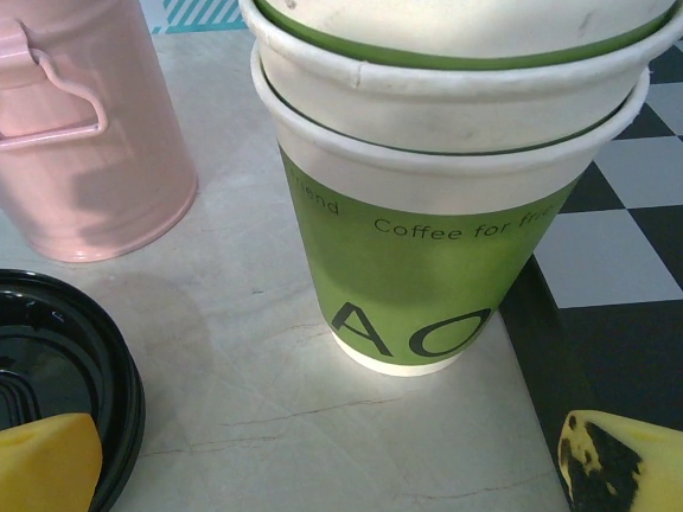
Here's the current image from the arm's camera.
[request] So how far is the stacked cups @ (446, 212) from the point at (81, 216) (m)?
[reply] Around 0.166 m, point to point.
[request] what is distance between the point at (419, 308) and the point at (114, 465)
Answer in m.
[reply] It comes to 0.094 m.
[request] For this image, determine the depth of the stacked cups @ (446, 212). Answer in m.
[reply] Estimated at 0.095 m.
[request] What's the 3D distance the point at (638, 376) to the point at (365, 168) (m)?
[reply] About 0.101 m apart.
